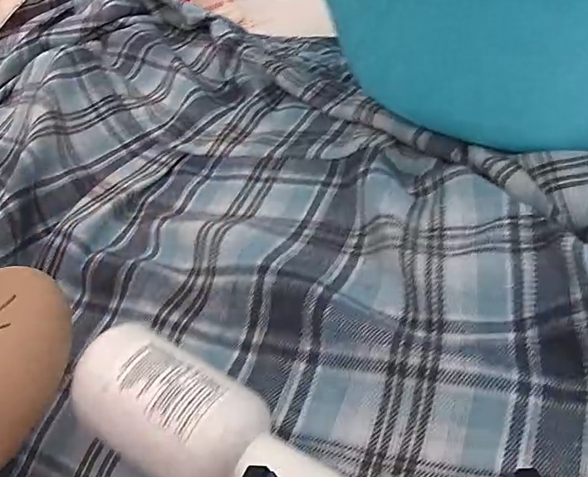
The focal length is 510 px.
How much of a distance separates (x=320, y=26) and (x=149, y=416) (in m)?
0.402

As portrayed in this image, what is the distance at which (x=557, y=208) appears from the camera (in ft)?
0.577

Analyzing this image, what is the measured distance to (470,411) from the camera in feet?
0.478

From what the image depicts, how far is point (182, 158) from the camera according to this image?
1.011 feet

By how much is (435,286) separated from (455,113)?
0.285 ft

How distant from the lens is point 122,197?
273 mm

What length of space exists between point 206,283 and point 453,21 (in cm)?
14.7

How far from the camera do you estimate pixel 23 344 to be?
13.2 cm

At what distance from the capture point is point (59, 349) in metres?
0.140

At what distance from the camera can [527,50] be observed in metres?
0.167

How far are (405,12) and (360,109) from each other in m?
0.093

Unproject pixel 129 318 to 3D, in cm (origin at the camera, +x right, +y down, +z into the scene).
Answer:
(-7.3, 3.2, 21.5)

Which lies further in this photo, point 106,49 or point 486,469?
point 106,49

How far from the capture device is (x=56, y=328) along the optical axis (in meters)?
0.142

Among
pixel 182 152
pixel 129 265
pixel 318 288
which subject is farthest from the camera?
pixel 182 152

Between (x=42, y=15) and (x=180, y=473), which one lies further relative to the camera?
(x=42, y=15)

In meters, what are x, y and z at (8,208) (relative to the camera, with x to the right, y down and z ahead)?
(-0.159, -0.024, 0.253)

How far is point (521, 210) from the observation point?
18.6cm

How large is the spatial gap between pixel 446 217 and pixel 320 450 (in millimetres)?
103

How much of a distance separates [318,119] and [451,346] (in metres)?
0.184

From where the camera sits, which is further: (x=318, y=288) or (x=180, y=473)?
(x=318, y=288)

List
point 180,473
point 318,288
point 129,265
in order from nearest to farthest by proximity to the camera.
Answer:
1. point 180,473
2. point 318,288
3. point 129,265

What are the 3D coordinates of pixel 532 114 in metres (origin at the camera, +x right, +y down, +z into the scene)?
(0.094, -0.055, 0.190)
